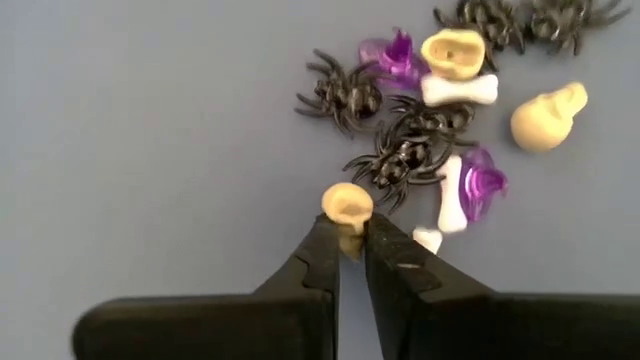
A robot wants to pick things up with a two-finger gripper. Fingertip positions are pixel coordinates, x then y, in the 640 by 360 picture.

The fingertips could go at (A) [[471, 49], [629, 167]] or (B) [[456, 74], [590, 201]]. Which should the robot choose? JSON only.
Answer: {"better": "A", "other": "blocked"}

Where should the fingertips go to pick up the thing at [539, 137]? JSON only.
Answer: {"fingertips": [[519, 26], [563, 220]]}

